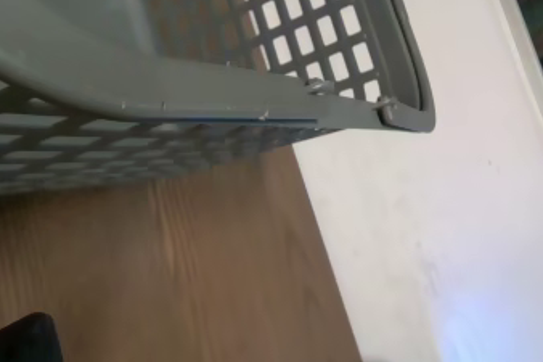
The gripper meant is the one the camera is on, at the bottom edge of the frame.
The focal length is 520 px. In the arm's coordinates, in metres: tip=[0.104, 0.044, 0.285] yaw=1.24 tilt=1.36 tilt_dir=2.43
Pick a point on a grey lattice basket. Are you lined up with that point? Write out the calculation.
Grey lattice basket: pixel (110, 79)
Spot straight below the gripper: left of the image
Offset right in the image ≈ -0.041 m (as if seen from straight overhead; perspective puts the point's pixel right of the landing spot)
Offset up in the image ≈ 0.045 m
Image right, in the arm's axes = (cos(yaw), sin(yaw)) = (cos(1.24), sin(1.24)) = (0.325, 0.946)
Image up, in the arm's axes = (-sin(yaw), cos(yaw)) = (-0.946, 0.325)
Move = offset right * image right + offset up * image up = -0.041 * (0.325, 0.946) + 0.045 * (-0.946, 0.325) = (-0.056, -0.024) m
Target = tip + move = (0.104, 0.044) + (-0.056, -0.024) = (0.048, 0.020) m
Length of the move = sqrt((-0.056)^2 + (-0.024)^2) = 0.061 m
Lined up (within 0.02 m)? 0.061 >= 0.02, so no
